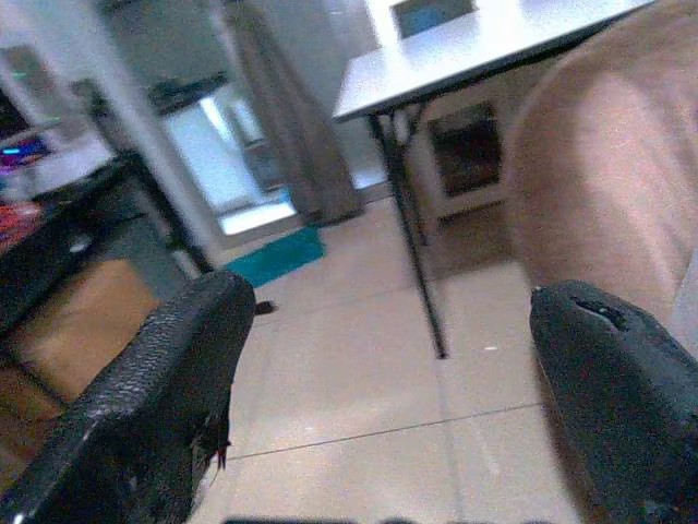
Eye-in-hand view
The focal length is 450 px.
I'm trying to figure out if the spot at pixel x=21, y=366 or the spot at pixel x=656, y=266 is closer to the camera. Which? spot at pixel x=656, y=266
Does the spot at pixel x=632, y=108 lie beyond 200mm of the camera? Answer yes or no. Yes
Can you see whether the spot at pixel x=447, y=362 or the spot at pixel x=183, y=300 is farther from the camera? spot at pixel x=447, y=362
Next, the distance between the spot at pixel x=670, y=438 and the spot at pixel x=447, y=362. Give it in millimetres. 1124
